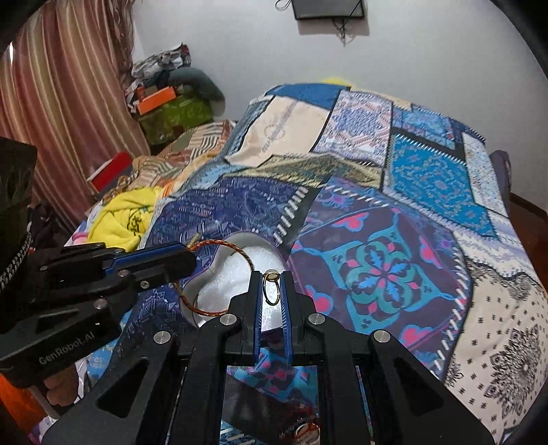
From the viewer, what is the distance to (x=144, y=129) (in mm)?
1403

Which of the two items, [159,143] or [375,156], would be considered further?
[159,143]

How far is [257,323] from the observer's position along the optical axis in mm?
77

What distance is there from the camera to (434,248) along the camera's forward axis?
172 mm

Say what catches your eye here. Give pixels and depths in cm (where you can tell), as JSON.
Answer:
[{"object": "box", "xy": [260, 257], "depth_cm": 19.2}, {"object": "striped curtain", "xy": [61, 85]}, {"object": "bracelet", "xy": [219, 244]}, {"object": "thin gold ring", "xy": [272, 285]}]

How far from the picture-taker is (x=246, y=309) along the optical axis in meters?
0.08

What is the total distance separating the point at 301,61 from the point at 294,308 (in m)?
1.43

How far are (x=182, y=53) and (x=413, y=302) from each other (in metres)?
1.89

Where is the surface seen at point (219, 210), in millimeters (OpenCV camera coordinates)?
(-57, -19, 246)

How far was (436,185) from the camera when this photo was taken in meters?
0.33

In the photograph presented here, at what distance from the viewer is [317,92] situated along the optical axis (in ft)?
1.77

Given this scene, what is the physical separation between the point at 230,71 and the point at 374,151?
1375mm

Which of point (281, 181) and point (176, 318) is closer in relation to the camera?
point (176, 318)

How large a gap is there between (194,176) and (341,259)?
307 millimetres

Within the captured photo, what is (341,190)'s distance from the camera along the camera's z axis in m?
0.24

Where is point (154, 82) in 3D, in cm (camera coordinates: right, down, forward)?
(-79.9, -102.2, 108.4)

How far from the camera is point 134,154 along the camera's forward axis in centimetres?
146.7
